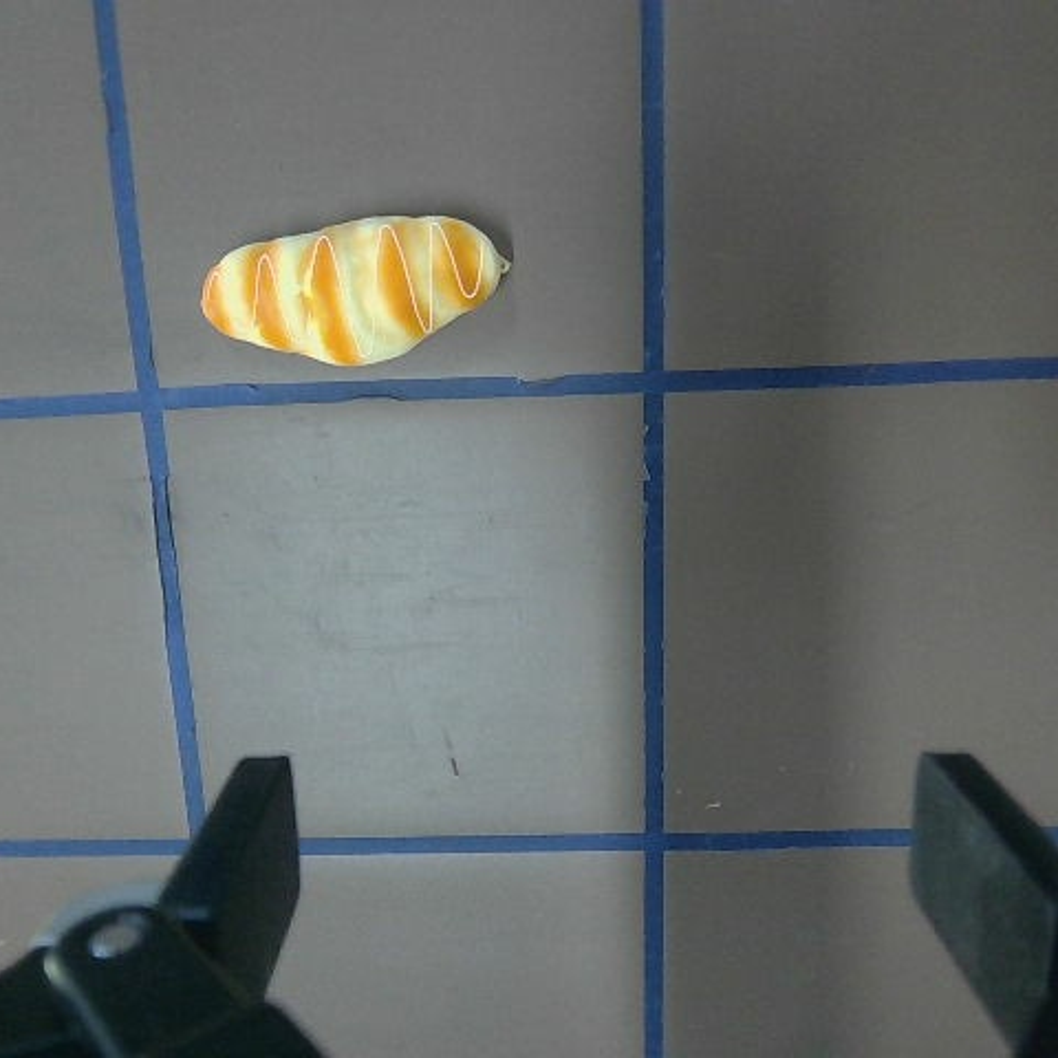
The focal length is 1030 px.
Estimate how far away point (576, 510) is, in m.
0.499
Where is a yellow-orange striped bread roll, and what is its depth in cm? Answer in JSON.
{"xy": [347, 296], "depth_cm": 44.2}
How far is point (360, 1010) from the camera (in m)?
0.572
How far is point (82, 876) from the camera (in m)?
0.558
